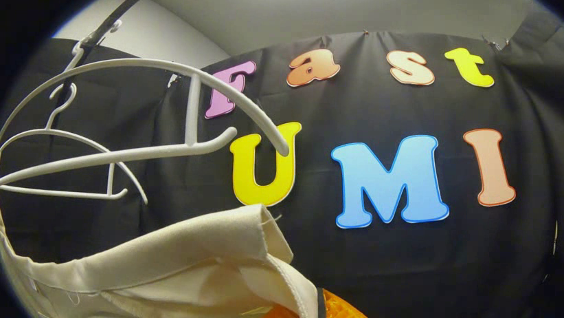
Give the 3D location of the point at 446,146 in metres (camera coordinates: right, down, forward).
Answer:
(0.485, -0.067, 0.529)

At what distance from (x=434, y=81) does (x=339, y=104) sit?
1.260 feet

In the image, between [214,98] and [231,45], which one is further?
[231,45]

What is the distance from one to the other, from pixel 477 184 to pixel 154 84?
1.597 meters

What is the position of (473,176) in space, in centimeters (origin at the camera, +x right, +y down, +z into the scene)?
(55.2, 2.9, 46.3)

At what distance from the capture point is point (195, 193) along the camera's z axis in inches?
28.81

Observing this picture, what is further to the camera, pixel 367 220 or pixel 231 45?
pixel 231 45

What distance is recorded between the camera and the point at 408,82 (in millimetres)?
660

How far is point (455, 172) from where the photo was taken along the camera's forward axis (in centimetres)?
49.0

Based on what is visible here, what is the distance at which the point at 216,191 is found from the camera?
0.706 meters

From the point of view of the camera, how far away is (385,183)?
557 millimetres

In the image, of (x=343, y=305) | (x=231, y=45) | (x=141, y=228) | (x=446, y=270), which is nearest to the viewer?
(x=343, y=305)

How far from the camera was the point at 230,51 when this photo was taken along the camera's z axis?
2.157 m

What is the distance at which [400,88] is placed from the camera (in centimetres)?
66.1

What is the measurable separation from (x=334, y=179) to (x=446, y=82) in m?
0.605

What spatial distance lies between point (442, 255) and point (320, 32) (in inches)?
88.64

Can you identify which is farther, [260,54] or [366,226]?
[260,54]

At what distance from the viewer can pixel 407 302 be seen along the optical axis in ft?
1.297

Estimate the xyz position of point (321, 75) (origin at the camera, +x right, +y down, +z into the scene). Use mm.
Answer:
(141, -377, 802)

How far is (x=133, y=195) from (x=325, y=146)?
0.809 meters

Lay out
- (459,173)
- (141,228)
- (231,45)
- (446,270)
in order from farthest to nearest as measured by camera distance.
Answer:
(231,45)
(141,228)
(459,173)
(446,270)

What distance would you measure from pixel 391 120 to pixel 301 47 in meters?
0.615

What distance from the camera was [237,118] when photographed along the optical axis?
844 millimetres
